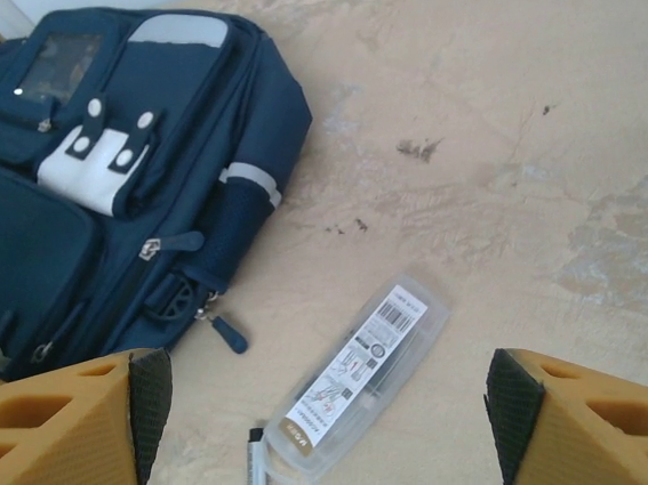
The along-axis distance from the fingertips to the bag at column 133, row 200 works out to twenty-two centimetres.
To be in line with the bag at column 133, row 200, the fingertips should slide fourteen centimetres left.
